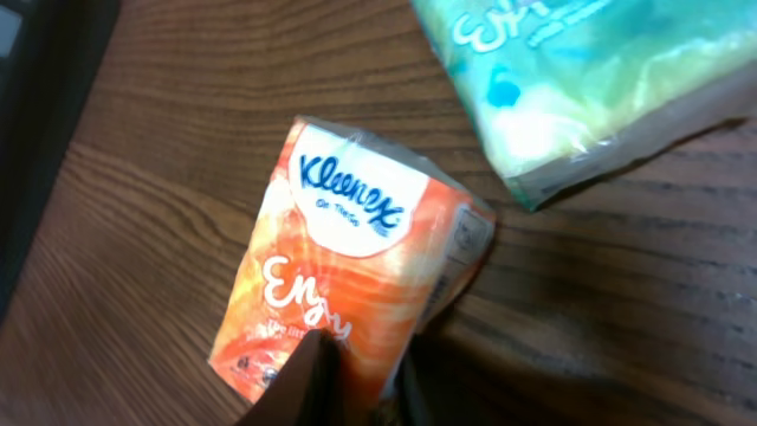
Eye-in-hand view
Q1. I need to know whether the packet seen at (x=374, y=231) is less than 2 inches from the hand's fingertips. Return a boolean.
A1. True

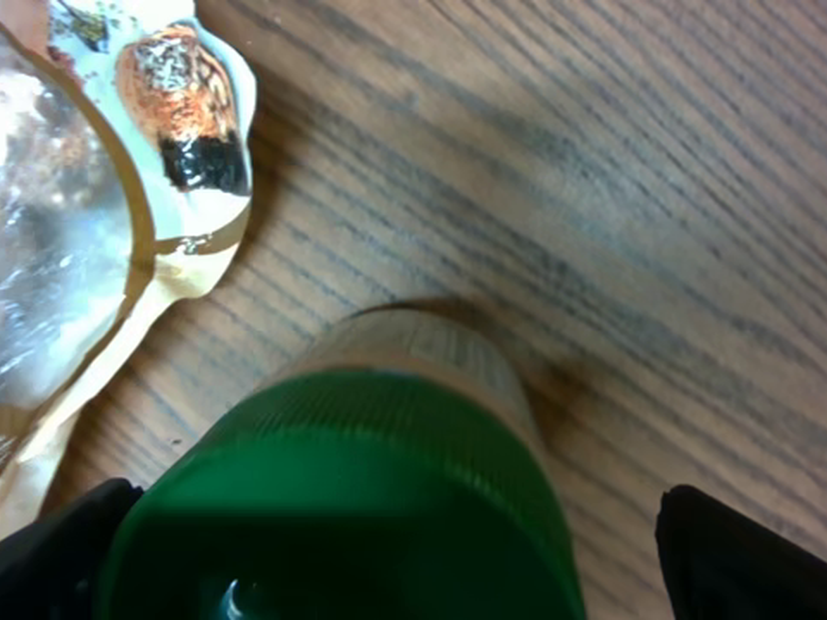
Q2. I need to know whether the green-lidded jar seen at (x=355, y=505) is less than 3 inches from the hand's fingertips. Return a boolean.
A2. True

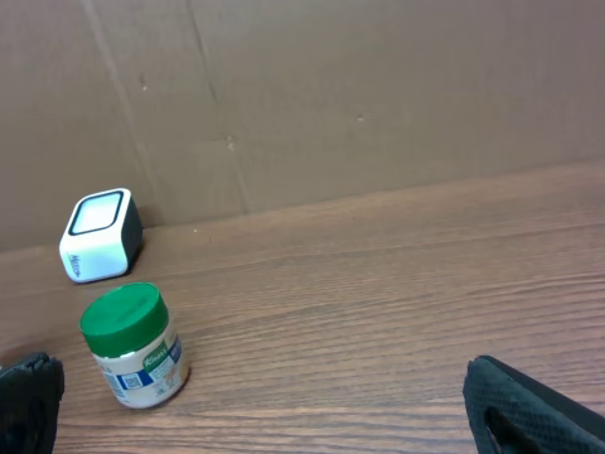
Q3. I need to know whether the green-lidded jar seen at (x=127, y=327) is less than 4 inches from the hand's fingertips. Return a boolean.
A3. False

